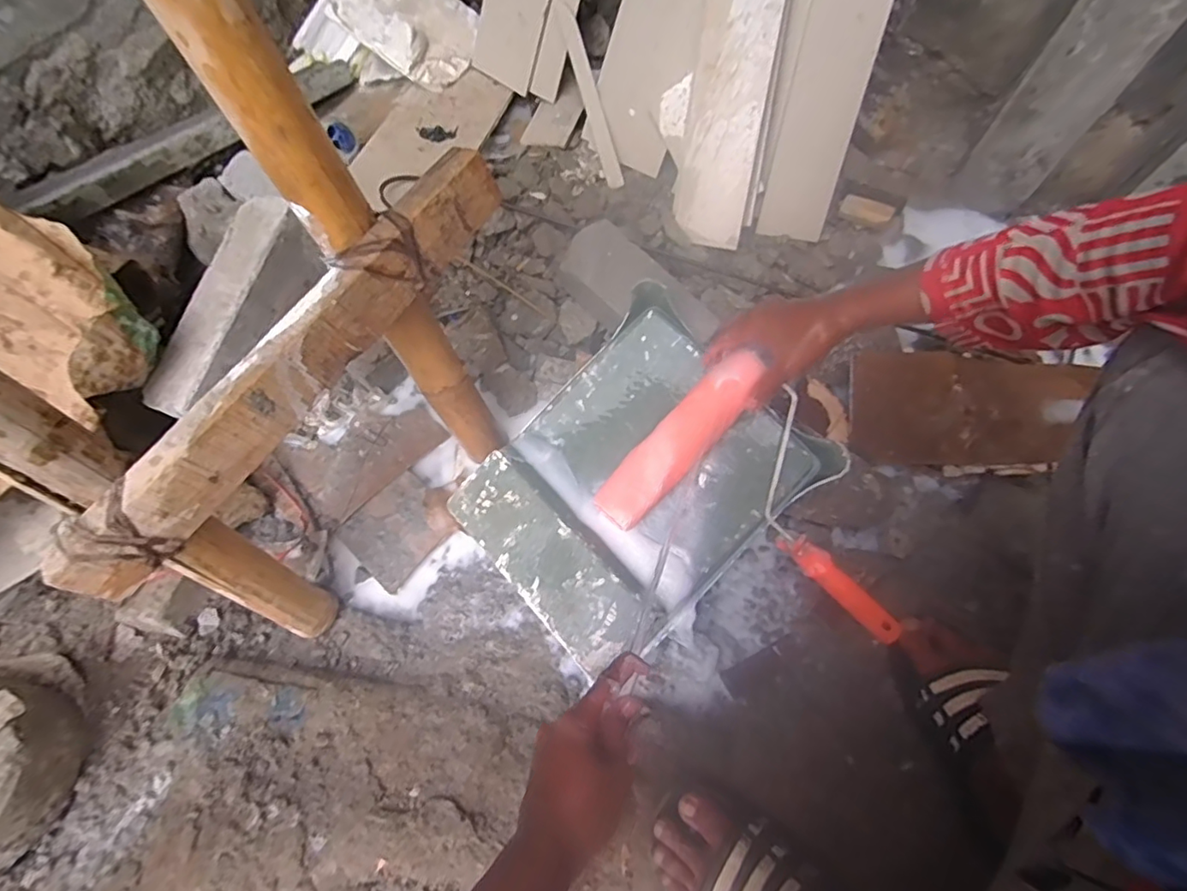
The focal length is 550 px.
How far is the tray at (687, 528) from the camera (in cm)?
61.5
